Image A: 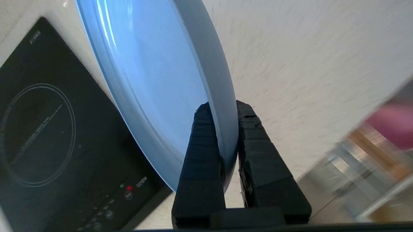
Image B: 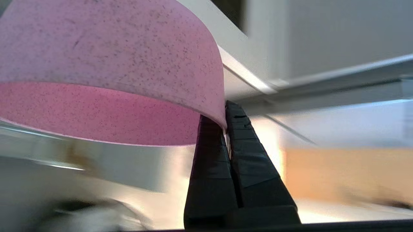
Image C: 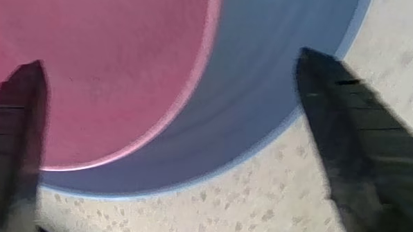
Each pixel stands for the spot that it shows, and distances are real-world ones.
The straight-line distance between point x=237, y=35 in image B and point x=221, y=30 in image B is 7 centimeters.
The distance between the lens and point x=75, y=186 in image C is 18 centimeters.
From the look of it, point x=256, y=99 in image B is 74 centimeters from the camera.
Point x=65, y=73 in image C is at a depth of 19 centimeters.
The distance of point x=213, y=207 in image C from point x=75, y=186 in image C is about 6 centimeters.
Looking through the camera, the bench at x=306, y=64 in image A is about 26 centimeters away.
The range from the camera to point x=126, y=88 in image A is 23 centimeters.
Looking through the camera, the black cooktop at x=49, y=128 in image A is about 39 centimeters away.
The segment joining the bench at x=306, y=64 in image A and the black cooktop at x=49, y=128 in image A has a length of 45 centimeters.
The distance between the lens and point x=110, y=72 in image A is 23 centimeters.
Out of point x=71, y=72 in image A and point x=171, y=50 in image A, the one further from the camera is point x=71, y=72 in image A.
